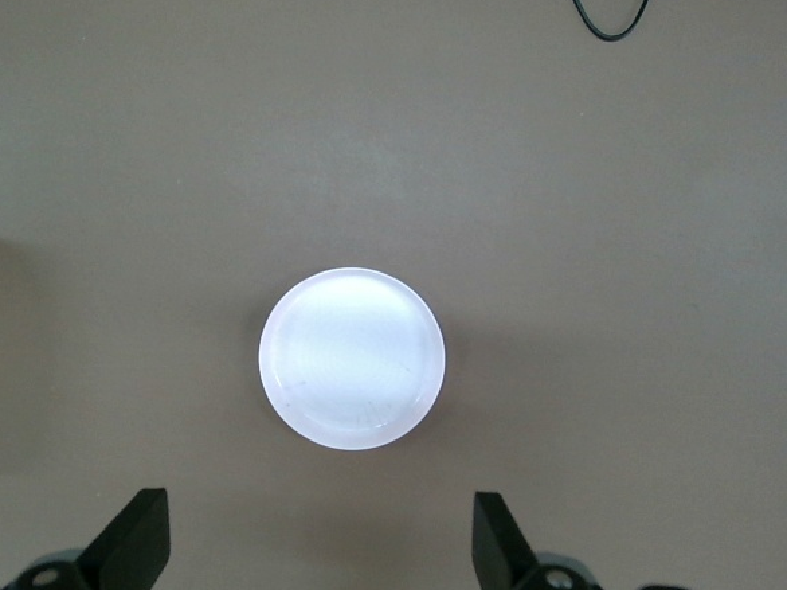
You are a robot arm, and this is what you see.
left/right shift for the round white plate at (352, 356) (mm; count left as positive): -6
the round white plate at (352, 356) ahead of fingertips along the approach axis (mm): 364
